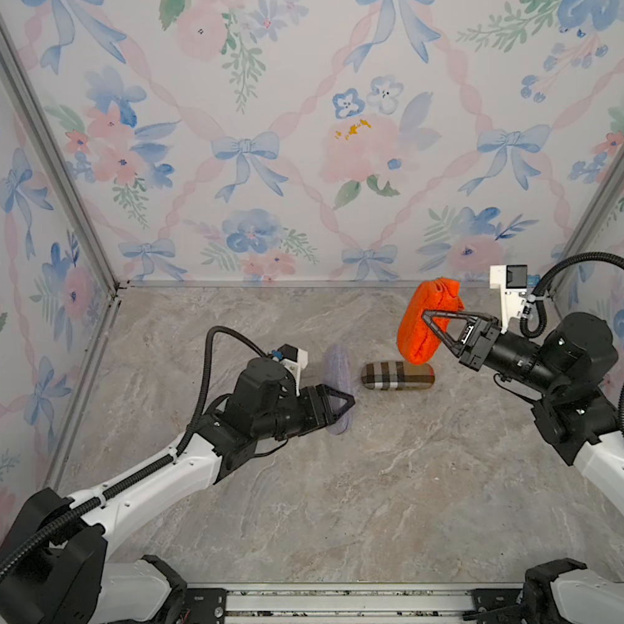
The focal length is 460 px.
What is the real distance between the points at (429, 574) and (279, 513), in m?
0.28
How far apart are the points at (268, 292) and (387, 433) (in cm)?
48.9
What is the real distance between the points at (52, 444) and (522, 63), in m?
1.21
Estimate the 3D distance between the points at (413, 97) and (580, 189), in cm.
45.4
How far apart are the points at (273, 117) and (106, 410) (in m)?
0.71
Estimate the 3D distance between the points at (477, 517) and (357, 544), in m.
0.23
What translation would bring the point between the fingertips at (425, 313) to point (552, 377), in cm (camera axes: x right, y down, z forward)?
14.4, 8.5, -7.5
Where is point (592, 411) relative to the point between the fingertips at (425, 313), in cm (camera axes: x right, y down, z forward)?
17.3, 12.3, -10.9
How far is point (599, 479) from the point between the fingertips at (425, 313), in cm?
28.9
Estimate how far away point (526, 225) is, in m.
1.13
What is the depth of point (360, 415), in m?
1.00
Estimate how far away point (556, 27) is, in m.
0.81
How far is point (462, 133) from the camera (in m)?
0.96
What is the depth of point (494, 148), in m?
0.98
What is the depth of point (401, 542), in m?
0.83
